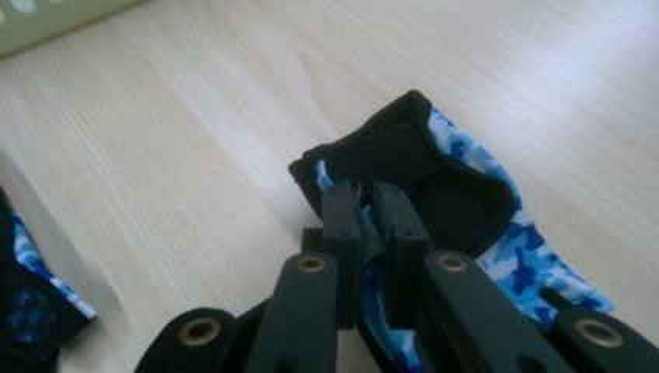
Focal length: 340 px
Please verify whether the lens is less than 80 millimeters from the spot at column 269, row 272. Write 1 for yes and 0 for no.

0

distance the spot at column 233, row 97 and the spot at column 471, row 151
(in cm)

It's about 11.9 centimeters.

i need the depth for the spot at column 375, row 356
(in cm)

Close to 9.8 centimeters.

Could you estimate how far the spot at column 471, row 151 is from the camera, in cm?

Somewhere near 12.3 centimeters.

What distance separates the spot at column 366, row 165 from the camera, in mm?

That's 121 millimeters.

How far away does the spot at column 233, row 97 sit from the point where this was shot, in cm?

Depth: 17.5 centimeters.

